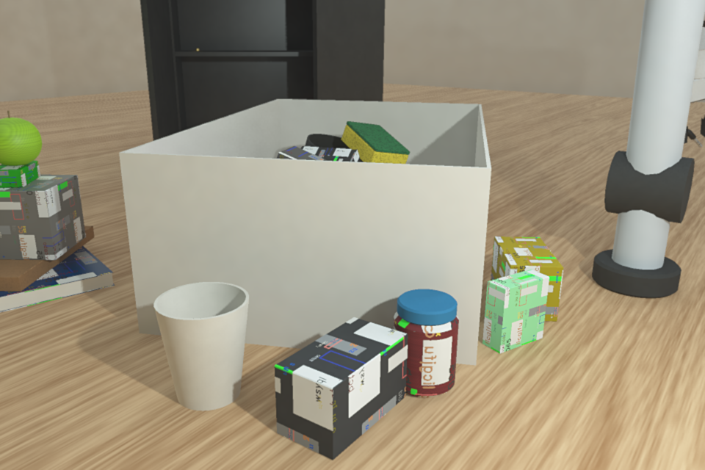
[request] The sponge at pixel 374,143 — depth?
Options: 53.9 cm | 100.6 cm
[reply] 100.6 cm
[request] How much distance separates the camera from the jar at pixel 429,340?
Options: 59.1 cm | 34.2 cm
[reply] 59.1 cm
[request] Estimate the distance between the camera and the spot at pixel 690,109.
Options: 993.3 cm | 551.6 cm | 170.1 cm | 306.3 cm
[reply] 306.3 cm
